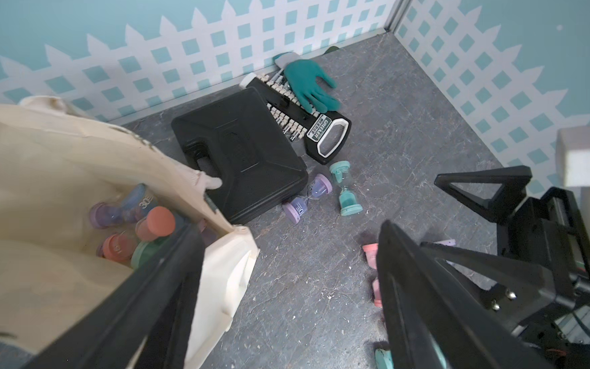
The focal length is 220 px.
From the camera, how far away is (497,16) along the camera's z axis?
505 mm

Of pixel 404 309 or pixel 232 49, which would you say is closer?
pixel 404 309

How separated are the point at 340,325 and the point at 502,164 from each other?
575 millimetres

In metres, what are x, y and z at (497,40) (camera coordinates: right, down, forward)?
(0.464, -0.310, 0.520)

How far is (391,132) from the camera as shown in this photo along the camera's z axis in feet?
1.907

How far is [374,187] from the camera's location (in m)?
0.523

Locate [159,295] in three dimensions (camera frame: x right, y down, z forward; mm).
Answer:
(-40, 30, 66)

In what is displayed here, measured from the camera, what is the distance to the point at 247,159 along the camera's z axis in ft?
1.400

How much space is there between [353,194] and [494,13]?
49.7 cm

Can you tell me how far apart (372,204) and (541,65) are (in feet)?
1.458

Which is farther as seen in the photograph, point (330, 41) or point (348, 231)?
point (330, 41)

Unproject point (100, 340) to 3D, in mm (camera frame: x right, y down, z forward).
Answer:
(-43, 32, 49)

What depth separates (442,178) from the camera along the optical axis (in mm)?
267

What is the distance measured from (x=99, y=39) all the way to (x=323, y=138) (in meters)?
0.423

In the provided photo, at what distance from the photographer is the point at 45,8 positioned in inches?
11.31

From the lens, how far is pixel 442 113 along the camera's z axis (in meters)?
0.625

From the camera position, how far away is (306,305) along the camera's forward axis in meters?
0.411

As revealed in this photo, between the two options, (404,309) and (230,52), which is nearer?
(404,309)

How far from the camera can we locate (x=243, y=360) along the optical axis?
1.183ft

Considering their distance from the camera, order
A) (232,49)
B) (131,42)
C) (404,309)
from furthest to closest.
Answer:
1. (232,49)
2. (131,42)
3. (404,309)

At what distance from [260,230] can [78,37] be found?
1.370 feet

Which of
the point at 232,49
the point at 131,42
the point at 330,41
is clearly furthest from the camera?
the point at 330,41

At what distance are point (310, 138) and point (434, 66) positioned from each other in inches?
18.11
